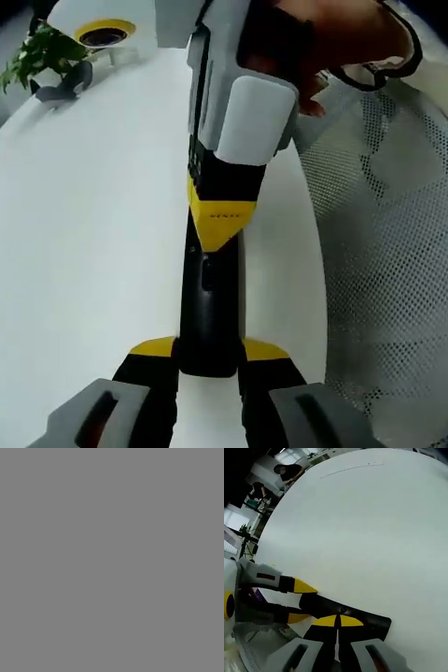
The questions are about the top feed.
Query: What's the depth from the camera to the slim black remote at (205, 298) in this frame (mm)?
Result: 120 mm
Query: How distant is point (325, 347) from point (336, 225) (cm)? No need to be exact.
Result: 11 cm
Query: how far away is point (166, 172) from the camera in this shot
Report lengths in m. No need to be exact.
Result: 0.18 m
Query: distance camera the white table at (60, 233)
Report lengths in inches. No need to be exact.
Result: 6 in
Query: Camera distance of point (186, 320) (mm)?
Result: 115 mm
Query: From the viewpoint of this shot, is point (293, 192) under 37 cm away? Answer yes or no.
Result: Yes
